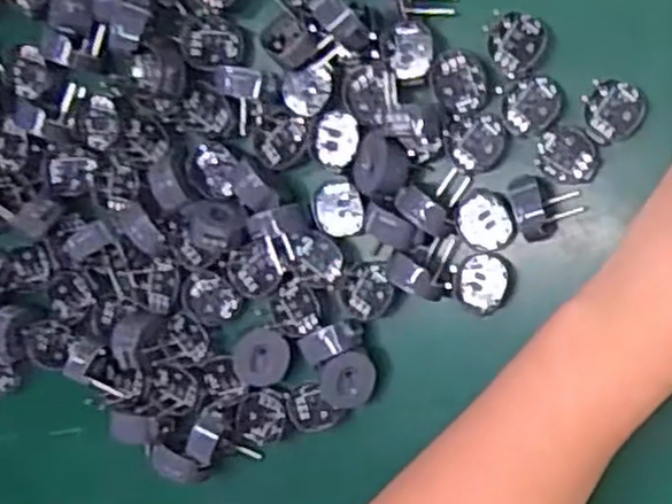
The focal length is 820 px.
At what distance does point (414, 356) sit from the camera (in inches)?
16.09

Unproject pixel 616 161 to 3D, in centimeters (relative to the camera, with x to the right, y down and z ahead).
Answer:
(12.7, -4.2, 36.3)

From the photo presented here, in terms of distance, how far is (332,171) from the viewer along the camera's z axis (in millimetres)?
408

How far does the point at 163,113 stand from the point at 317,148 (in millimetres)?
77

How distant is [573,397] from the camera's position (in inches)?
12.29

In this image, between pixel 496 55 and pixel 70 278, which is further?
pixel 70 278

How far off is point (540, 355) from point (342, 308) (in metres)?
0.12

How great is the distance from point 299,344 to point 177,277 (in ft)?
0.24

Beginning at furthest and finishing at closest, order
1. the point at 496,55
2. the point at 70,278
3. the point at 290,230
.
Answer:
the point at 70,278 → the point at 290,230 → the point at 496,55

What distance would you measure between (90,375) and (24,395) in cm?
6.1

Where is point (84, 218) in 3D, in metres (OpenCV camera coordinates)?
(-0.118, -0.015, 0.456)

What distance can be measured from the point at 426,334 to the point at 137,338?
0.14 metres

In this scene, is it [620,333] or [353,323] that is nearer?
[620,333]

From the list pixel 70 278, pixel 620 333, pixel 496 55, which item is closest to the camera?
pixel 620 333

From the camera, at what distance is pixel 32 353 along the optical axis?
1.562 feet

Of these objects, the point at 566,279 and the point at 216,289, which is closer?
the point at 566,279

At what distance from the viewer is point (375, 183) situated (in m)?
0.39

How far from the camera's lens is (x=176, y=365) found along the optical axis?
44.4 cm

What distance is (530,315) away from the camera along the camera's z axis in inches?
15.11

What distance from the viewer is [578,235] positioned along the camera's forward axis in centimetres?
37.0

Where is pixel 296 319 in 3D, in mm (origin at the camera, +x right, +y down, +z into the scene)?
(-16, 34, 419)

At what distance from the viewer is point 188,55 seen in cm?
42.9

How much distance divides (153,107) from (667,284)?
0.26 metres
